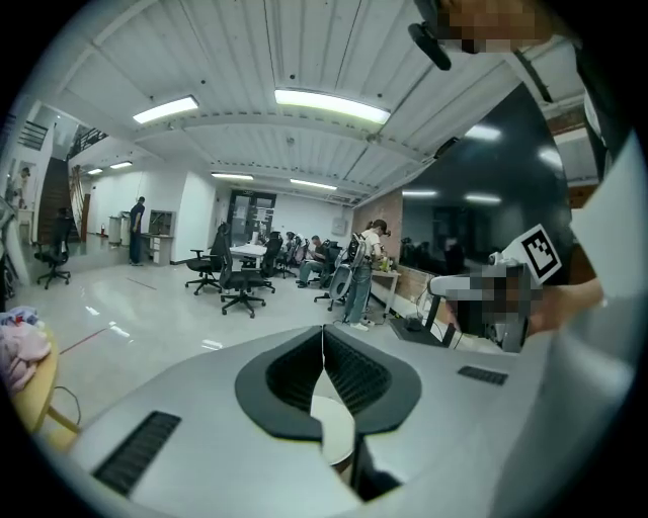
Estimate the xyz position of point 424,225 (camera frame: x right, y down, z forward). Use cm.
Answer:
(68.0, -19.9, 89.7)

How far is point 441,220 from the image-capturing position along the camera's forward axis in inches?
28.01

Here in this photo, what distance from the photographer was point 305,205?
4920 mm

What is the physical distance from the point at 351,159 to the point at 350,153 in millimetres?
232

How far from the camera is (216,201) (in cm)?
405.1

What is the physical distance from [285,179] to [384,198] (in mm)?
2910

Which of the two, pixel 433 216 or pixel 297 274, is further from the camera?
pixel 297 274

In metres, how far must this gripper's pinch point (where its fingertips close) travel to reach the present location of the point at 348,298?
1.913

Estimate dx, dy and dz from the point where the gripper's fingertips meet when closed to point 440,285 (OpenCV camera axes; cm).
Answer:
(15.6, -1.0, 6.8)

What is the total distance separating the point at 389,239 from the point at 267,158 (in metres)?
3.333

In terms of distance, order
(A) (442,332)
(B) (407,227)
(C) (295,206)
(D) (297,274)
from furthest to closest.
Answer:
(C) (295,206), (D) (297,274), (A) (442,332), (B) (407,227)

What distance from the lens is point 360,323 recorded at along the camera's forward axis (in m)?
1.962

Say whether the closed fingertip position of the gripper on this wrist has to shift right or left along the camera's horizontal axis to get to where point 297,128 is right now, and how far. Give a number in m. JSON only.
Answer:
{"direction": "left", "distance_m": 0.372}

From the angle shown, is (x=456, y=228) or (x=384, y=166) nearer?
(x=456, y=228)

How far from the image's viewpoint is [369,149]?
7.825 ft

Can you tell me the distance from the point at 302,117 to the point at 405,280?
3022 mm

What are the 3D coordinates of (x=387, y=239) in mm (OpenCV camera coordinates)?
(1410, -343, 3172)

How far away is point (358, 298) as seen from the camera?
183.2 cm

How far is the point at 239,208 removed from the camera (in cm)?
470.0

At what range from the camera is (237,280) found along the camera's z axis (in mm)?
1673

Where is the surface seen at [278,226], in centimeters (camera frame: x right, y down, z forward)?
(-144.4, -95.5, 489.1)

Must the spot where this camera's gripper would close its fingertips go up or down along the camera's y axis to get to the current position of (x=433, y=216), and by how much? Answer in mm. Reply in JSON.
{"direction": "up", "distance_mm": 290}

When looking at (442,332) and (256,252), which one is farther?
(256,252)

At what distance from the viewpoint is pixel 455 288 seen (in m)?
0.163

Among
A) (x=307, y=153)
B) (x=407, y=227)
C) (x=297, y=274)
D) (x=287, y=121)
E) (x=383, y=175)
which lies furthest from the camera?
(x=297, y=274)

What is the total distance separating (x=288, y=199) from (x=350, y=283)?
13.120 feet

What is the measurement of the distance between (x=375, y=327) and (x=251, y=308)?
1.673 meters
